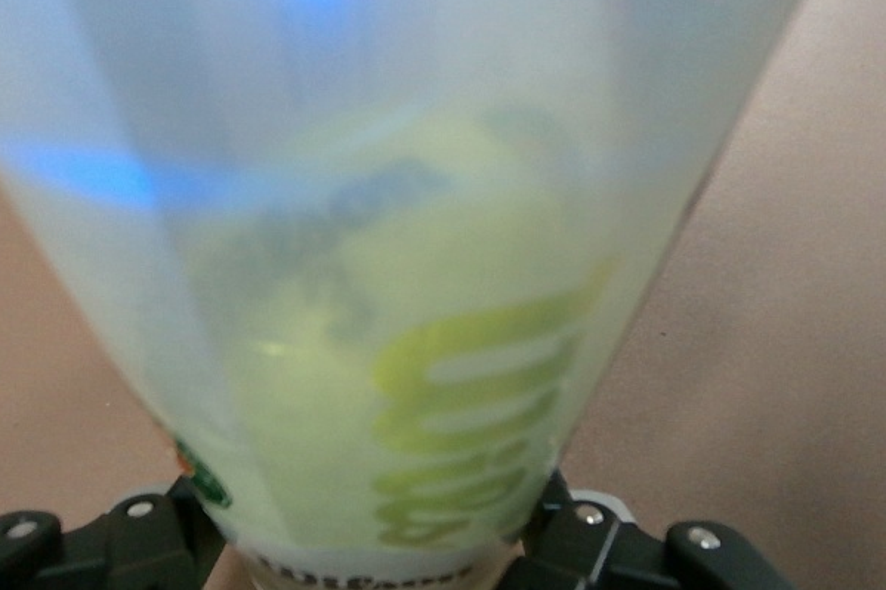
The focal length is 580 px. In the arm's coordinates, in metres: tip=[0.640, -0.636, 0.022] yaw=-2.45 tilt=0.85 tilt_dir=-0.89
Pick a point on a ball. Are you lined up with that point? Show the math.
Ball: pixel (428, 397)
Going straight down, the gripper lands at: (381, 472)
Offset right in the image ≈ 0.012 m
Offset up in the image ≈ -0.007 m (as if seen from straight overhead; perspective puts the point's pixel above the landing spot)
Image right, in the arm's axes = (cos(yaw), sin(yaw)) = (cos(-2.45), sin(-2.45)) = (-0.770, -0.638)
Image up, in the arm's axes = (-sin(yaw), cos(yaw)) = (0.638, -0.770)
Move = offset right × image right + offset up × image up = 0.012 × (-0.770, -0.638) + (-0.007) × (0.638, -0.770) = (-0.014, -0.002) m
Goal = tip + move = (0.640, -0.636) + (-0.014, -0.002) = (0.626, -0.638) m
Length of the move = √((-0.014)² + (-0.002)²) = 0.014 m
Lined up (within 0.02 m)? 0.014 < 0.02, so yes
